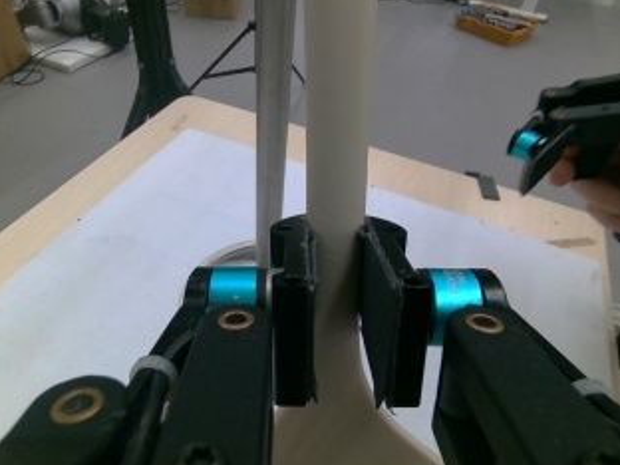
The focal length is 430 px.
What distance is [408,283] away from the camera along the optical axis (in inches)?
2.92

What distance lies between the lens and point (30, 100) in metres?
1.711

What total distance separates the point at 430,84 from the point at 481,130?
0.412m

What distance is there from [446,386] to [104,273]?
376 millimetres

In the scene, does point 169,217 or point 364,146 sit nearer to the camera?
point 364,146

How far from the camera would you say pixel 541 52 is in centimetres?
252.2

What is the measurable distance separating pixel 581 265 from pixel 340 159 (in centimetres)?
45.6

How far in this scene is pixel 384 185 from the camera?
1.751 ft

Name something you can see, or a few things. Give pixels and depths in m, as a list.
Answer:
- handle (334, 144): 0.091 m

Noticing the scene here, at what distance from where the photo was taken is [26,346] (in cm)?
32.9

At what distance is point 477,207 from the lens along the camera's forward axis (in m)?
0.525

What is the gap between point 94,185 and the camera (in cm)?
48.1

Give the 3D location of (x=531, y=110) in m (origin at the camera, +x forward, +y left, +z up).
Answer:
(2.033, -1.025, 0.568)

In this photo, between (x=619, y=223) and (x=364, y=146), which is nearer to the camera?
(x=364, y=146)

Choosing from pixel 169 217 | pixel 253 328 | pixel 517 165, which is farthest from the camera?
pixel 517 165

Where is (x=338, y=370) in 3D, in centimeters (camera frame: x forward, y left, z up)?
(11.1, -0.7, -3.5)

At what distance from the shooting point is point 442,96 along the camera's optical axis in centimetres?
204.8

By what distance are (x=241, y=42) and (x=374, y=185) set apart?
6.439ft
